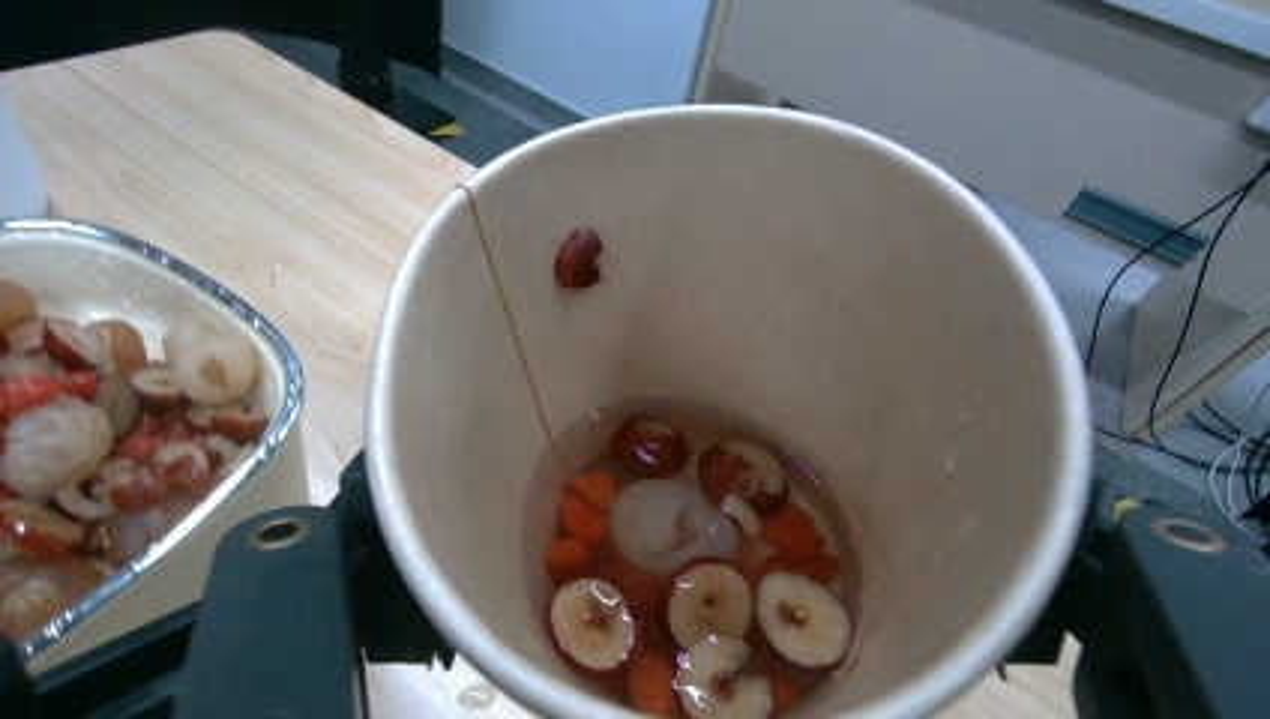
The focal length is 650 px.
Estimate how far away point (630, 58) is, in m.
1.541
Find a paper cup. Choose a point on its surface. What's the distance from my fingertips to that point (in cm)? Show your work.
Where the fingertips would meet: at (684, 397), depth ~ 11.2 cm
Paper cup: at (959, 372), depth ~ 8.8 cm
Ahead = object depth - fingertip depth = 8.8 - 11.2 = -2.4 cm
Right of the fingertips ~ 3.6 cm
Down from the fingertips ~ -0.5 cm
Distance = sqrt(ahead**2 + right**2 + down**2) = sqrt((-2.4)**2 + 3.6**2 + (-0.5)**2) = 4.4 cm
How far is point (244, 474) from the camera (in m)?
0.162
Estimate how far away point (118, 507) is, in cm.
15.8
